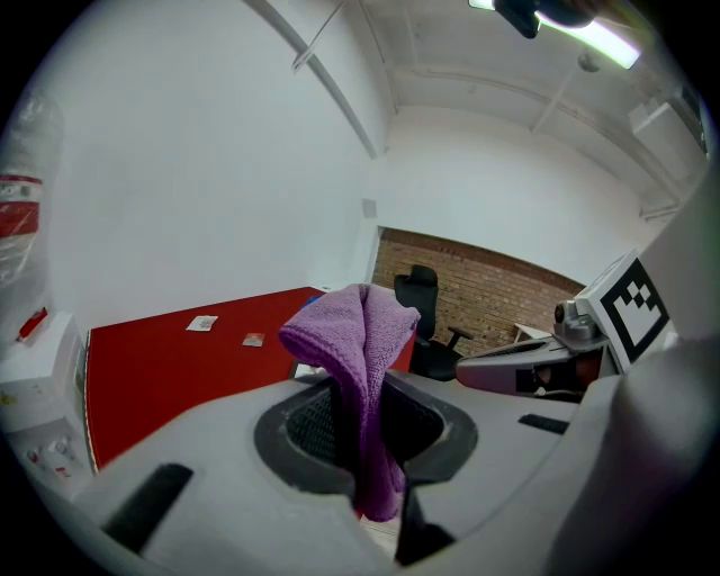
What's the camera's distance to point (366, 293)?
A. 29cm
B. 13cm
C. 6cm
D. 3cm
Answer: B. 13cm
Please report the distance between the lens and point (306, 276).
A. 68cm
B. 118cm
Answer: B. 118cm
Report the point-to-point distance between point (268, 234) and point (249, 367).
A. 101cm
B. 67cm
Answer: B. 67cm
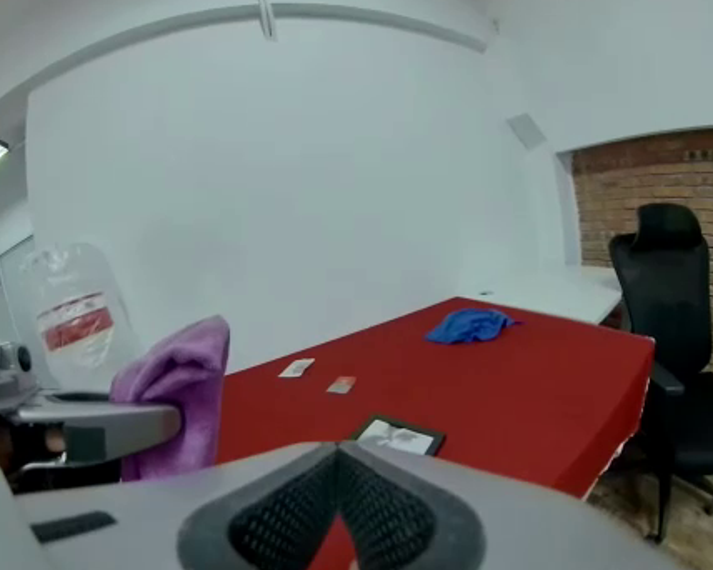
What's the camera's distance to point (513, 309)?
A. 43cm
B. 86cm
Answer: B. 86cm
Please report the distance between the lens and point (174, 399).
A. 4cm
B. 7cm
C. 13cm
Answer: C. 13cm
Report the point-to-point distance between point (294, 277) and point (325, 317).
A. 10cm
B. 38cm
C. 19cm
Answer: C. 19cm
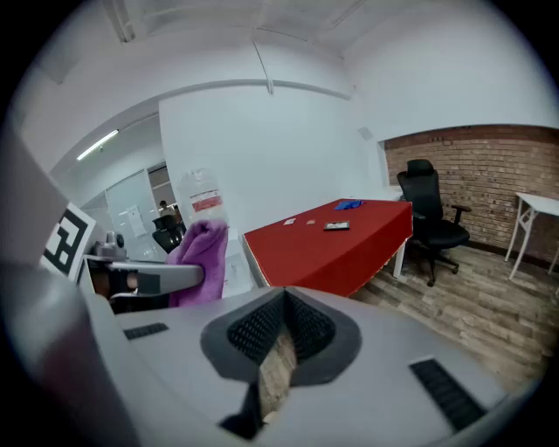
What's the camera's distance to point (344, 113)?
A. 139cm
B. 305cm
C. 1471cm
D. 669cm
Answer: A. 139cm
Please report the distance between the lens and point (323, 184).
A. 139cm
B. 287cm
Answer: A. 139cm
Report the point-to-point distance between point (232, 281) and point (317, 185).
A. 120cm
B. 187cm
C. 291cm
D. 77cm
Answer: A. 120cm
